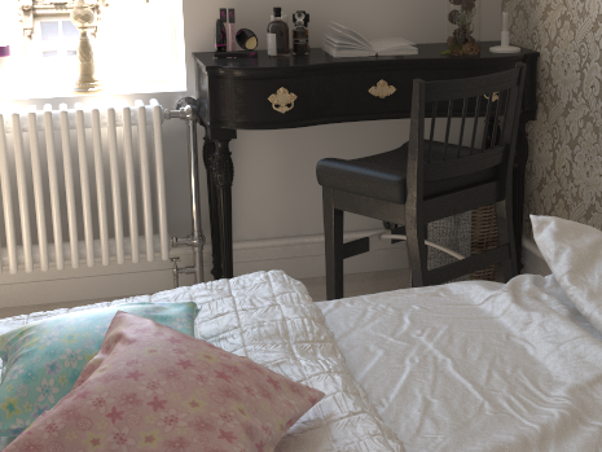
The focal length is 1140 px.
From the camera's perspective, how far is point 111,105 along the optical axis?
372 centimetres

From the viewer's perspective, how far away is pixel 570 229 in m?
2.44

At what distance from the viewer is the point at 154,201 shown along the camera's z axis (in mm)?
3951

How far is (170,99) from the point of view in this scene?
12.7 ft

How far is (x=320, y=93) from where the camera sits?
3560 mm

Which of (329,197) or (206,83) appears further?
(206,83)

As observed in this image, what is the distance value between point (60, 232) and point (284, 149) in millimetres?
801

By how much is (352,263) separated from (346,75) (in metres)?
0.83

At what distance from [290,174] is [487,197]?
0.94 metres

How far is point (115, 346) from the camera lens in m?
1.76

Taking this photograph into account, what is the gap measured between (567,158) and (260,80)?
1000 mm

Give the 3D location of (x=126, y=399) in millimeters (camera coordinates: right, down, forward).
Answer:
(-238, 238, 1612)

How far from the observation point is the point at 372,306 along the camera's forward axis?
2.41m

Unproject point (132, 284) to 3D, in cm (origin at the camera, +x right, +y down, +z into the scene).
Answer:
(-57, 20, 400)

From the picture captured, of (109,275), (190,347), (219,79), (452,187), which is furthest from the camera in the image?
(109,275)

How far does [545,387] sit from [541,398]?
0.05 m

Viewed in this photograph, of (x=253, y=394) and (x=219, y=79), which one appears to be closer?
(x=253, y=394)

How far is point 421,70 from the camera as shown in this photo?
362 cm

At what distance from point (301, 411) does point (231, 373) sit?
0.13m

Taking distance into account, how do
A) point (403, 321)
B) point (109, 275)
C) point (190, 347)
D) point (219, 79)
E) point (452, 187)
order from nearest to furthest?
point (190, 347) → point (403, 321) → point (452, 187) → point (219, 79) → point (109, 275)

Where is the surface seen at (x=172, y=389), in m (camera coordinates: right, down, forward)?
(-0.18, 0.23, 1.62)

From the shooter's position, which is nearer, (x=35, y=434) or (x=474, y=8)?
(x=35, y=434)

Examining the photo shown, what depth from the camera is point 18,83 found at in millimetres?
4018
